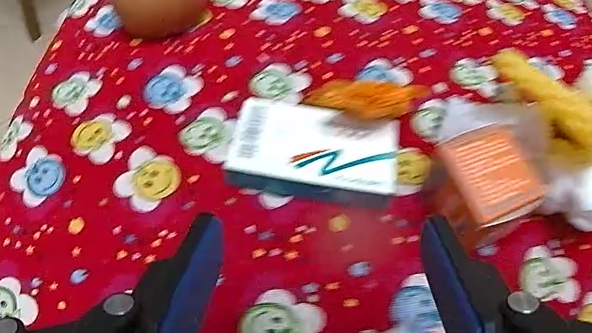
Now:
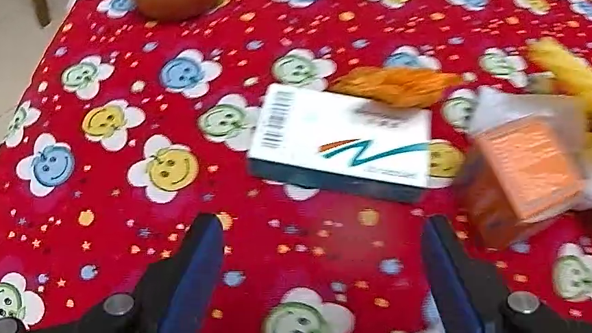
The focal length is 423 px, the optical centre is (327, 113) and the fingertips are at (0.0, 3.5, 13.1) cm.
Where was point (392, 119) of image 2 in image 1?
[360, 130]
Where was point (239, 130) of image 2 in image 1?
[218, 142]
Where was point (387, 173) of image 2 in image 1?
[355, 181]
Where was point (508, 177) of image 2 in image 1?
[469, 183]
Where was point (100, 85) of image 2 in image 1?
[88, 101]
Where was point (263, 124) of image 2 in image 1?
[238, 137]
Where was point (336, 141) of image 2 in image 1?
[307, 152]
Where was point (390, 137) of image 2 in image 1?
[358, 147]
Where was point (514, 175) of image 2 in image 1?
[476, 181]
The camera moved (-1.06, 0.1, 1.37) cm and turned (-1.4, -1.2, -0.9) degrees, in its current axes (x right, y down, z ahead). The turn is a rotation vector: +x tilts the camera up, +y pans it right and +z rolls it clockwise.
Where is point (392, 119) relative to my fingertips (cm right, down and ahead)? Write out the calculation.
Same point in image 1: (360, 130)
Lens distortion: small
Corrected for the turn = (360, 130) rotated by (1.4, 1.2, 0.9) degrees = (369, 120)
Shift in x = 369 - 392 = -23 px
Pixels from centre = 369 - 327 = 42 px
Depth = (focal length * move right - pixels from centre * move ahead) / shift = (423 * (-1.06) - 42 * 1.37) / (-23) = (-448.38 - 57.54) / (-23) = -505.92 / (-23) = 22.0 cm
Right of the camera = (x - centre x) * depth / focal length = (392 - 327) * 22.0 / 423 = 3.4 cm
Down from the camera = (y - centre y) * depth / focal length = (119 - 113) * 22.0 / 423 = 0.3 cm
Offset = (right, down, depth) - fingertips = (3.4, 0.3, 22.0) - (0.0, 3.5, 13.1) = (3.4, -3.2, 8.9) cm
Would the fingertips close on that exact spot? no
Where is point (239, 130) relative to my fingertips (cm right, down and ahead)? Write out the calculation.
Same point in image 1: (218, 142)
Lens distortion: too large to triangulate
Estimated depth ~ 23.3 cm
Right of the camera = (x - centre x) * depth / focal length = (239 - 327) * 23.3 / 423 = -4.8 cm
Down from the camera = (y - centre y) * depth / focal length = (130 - 113) * 23.3 / 423 = 0.9 cm
Offset = (right, down, depth) - fingertips = (-4.8, 0.9, 23.3) - (0.0, 3.5, 13.1) = (-4.8, -2.6, 10.2) cm
Would the fingertips close on that exact spot? no
